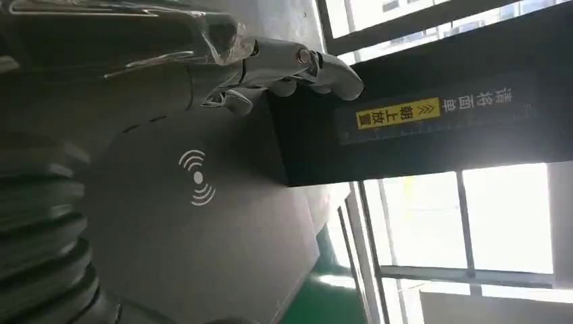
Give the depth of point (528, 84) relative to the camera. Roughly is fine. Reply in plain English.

The distance from the camera to point (528, 84) is 12 inches.

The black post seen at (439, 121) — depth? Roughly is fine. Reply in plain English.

Seen from the camera, the black post seen at (439, 121) lies at a depth of 15 inches.

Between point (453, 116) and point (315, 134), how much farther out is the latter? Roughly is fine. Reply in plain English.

Relative to point (453, 116), point (315, 134) is further back by 4 inches.

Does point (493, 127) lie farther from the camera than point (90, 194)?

Yep.

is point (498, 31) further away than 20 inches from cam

Nope.

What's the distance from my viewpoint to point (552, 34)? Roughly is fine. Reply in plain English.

Relative to the camera, point (552, 34) sits at a depth of 11 inches.

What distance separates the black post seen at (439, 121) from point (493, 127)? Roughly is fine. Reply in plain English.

The straight-line distance between the black post seen at (439, 121) and point (493, 127) is 2 inches.

